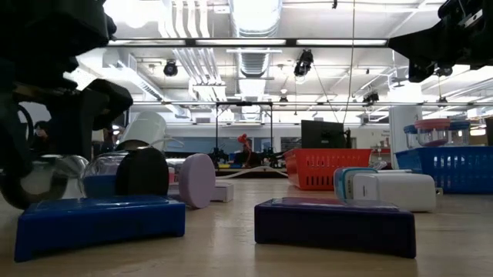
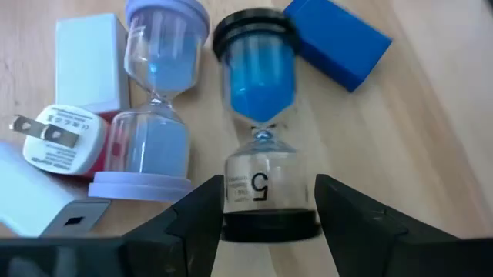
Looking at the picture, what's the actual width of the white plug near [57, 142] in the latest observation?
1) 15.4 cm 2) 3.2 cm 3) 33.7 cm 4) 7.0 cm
2
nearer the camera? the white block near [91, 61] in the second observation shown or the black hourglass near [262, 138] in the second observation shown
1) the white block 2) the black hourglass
2
